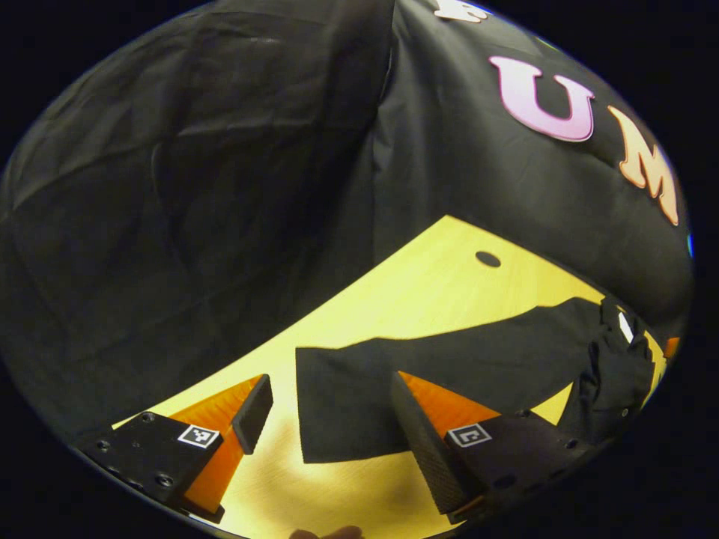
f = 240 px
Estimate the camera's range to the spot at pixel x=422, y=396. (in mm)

approximately 104 mm

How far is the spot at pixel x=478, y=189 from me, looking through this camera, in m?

approximately 0.560 m

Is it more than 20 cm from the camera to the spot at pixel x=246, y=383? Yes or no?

no

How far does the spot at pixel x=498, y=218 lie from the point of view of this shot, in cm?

approximately 56.4 cm

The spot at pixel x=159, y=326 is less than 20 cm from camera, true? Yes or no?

no

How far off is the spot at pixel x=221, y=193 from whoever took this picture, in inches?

approximately 12.9 in

